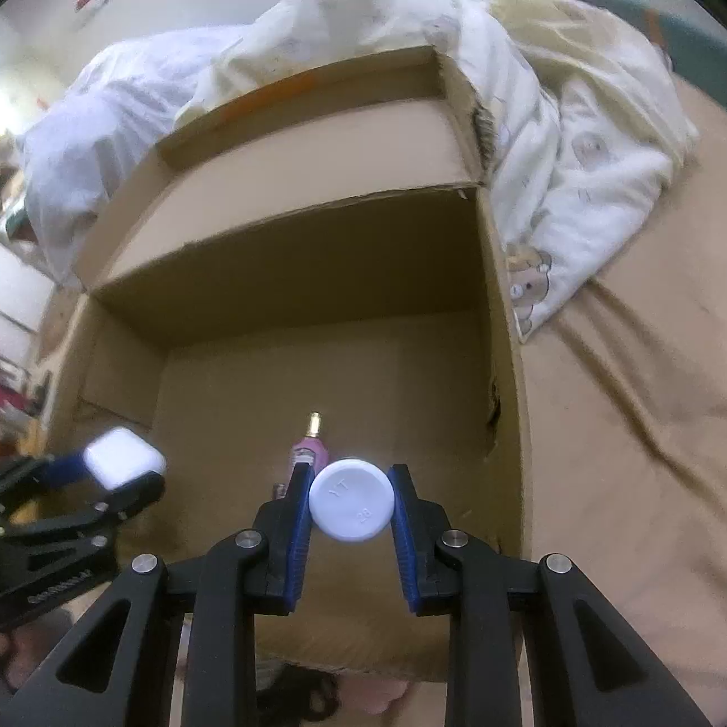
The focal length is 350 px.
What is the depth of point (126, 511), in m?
0.14
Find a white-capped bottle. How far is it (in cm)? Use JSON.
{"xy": [350, 499], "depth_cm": 9.6}
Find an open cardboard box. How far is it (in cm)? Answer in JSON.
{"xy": [299, 280], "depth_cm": 19.4}
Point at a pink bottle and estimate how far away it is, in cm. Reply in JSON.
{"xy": [311, 445], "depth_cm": 20.1}
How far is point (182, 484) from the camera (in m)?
0.24
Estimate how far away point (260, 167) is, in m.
0.19
